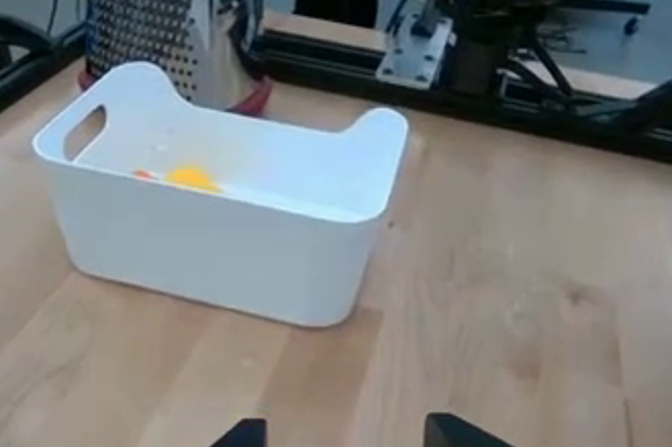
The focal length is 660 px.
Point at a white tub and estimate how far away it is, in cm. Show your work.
Pixel: (233, 205)
Opposite edges: (39, 159), (381, 224)
Span in pixels = √((381 - 39)² + (224 - 159)²) = 348 px
Physical span ≈ 17.9 cm
Distance from the camera = focal length × physical span / span in pixels = 660 × 17.9 / 348 = 33.9 cm
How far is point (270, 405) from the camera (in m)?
0.342
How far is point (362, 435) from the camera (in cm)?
33.2
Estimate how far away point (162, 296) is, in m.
0.394
